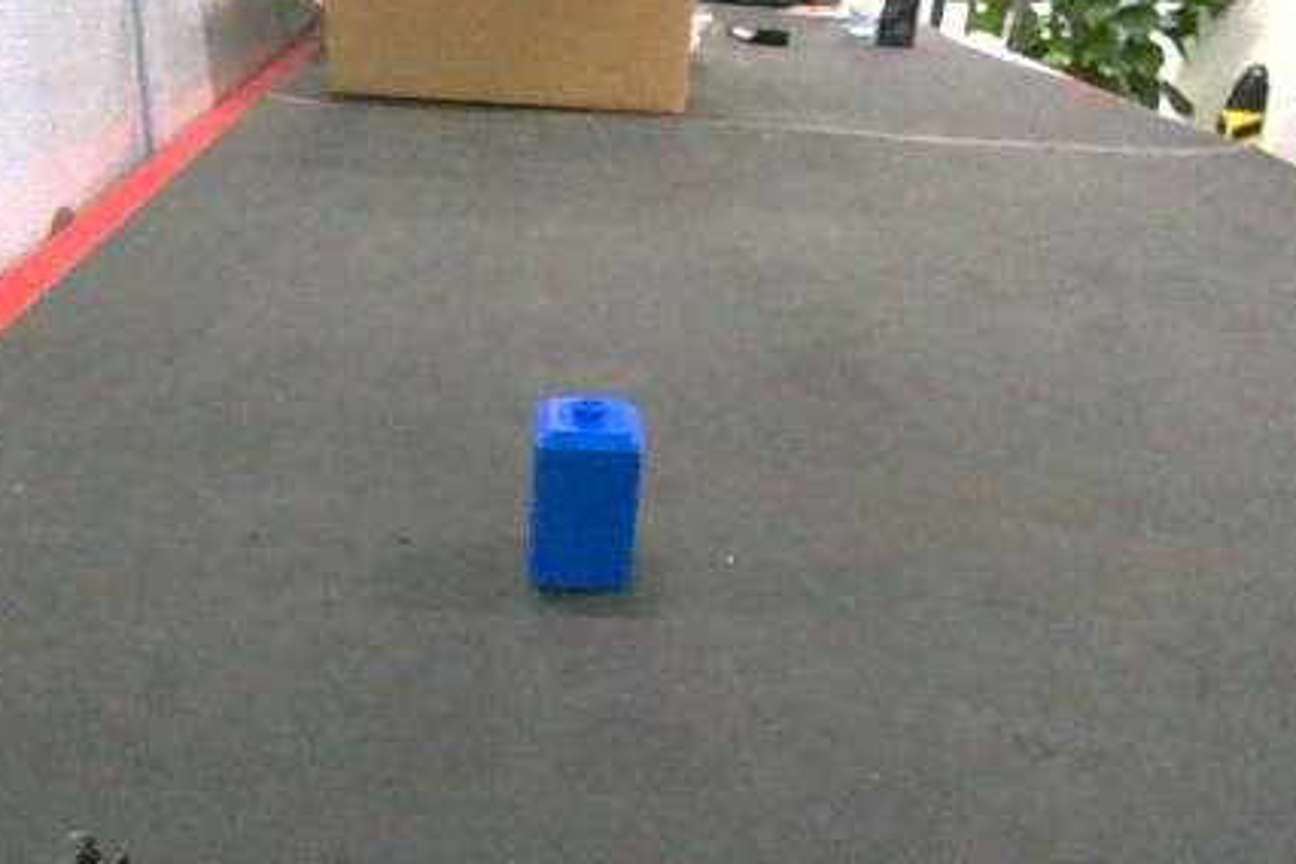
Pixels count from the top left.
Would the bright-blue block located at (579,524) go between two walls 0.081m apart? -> yes
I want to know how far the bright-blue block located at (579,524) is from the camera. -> It's about 53.2cm away.
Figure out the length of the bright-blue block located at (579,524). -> Around 8.3cm, longest side.
